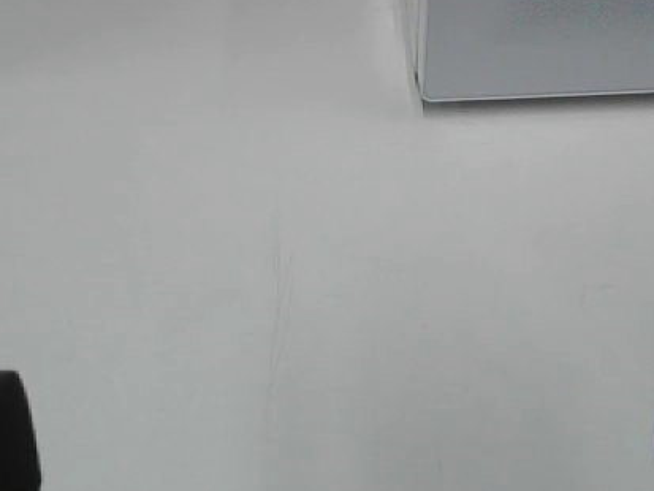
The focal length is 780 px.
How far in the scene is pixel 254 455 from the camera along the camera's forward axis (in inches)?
15.45

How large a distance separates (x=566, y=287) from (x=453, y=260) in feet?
0.215

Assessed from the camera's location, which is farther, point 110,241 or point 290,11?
point 290,11

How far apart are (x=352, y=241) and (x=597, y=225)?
0.490 ft

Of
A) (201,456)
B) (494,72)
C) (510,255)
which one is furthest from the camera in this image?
(494,72)

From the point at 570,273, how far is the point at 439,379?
10.5 centimetres

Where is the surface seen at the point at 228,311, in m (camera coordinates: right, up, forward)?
(-0.056, -0.037, 0.447)

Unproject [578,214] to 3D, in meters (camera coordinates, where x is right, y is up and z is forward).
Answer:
(0.155, 0.019, 0.477)

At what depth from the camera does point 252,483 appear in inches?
15.09

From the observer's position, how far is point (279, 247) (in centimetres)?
47.4

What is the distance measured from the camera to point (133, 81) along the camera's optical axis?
57.9cm

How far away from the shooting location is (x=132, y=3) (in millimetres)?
642

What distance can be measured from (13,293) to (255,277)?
140mm

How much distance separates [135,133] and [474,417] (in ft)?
0.990

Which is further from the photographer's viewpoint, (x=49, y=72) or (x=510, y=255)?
(x=49, y=72)

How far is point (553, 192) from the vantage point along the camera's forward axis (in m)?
0.489

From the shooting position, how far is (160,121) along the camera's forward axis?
1.806 feet

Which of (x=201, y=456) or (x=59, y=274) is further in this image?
(x=59, y=274)

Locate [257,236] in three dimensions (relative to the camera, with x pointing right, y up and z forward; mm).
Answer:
(-43, 5, 480)

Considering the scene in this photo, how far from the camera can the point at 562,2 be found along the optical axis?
46.6 cm

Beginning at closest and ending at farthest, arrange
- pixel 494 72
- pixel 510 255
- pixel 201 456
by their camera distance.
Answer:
pixel 201 456, pixel 510 255, pixel 494 72

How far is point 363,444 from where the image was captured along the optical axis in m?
0.393

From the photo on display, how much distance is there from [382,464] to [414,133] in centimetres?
23.6
